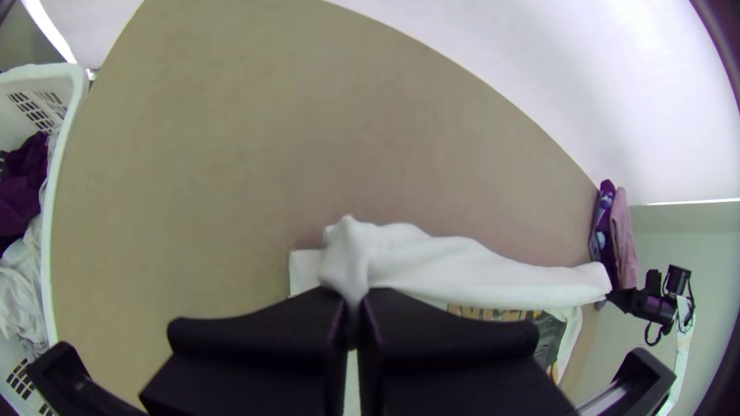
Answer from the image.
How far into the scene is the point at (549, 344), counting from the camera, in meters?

Close to 0.362 m.

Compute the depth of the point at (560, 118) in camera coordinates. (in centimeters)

Looks like 35.2 cm.

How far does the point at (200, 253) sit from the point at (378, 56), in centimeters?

Roughly 25.1 cm in a straight line.

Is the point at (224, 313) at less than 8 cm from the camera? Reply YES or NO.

NO

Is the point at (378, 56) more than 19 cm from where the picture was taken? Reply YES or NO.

YES

